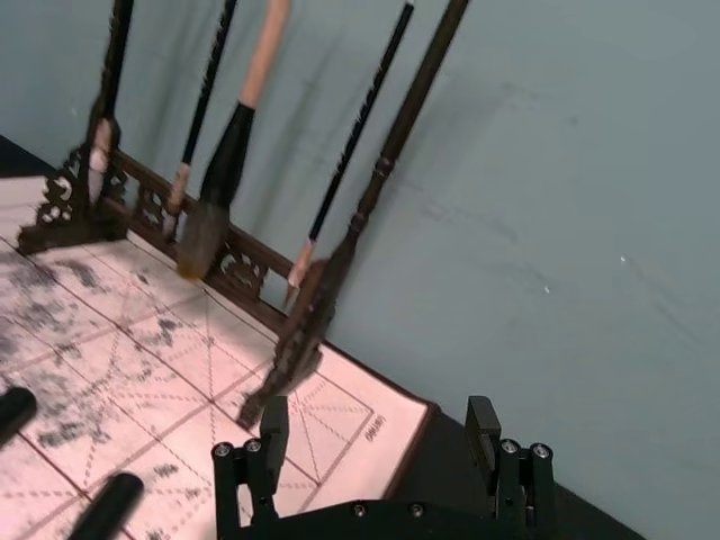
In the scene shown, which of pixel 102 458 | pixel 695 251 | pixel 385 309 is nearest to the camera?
pixel 102 458

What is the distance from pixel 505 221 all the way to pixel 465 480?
213 millimetres

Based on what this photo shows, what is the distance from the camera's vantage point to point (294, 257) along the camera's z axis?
45.5 cm

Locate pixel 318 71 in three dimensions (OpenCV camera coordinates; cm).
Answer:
(-3.5, -17.9, 39.7)

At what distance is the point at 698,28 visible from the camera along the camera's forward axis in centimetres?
29.6

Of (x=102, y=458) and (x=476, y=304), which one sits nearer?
(x=102, y=458)

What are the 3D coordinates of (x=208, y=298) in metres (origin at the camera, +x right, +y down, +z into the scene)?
(-0.143, 0.027, 0.424)

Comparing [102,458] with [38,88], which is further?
[38,88]

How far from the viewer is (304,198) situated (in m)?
0.434

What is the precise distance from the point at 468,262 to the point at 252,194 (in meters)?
0.225

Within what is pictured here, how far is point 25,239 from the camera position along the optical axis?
0.365 meters

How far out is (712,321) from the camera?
335 mm

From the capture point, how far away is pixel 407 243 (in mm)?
403

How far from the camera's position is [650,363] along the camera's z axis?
0.357 m

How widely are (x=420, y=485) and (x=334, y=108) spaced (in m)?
0.323

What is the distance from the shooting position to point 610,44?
1.031 ft

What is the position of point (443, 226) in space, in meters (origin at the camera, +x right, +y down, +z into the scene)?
(0.075, -0.038, 0.388)

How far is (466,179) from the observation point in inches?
14.64

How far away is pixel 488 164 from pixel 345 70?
5.93 inches

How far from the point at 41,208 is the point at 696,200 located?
513 millimetres

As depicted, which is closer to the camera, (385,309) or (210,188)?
(210,188)

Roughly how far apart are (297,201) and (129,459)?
264mm

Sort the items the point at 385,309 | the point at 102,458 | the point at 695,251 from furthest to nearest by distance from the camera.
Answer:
the point at 385,309 → the point at 695,251 → the point at 102,458
